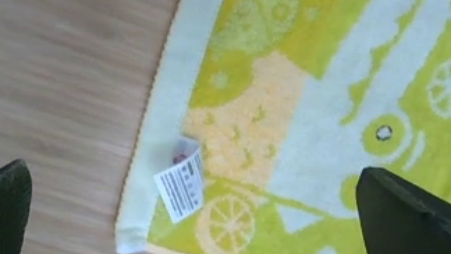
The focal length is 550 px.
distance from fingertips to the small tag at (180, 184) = 5.3 inches
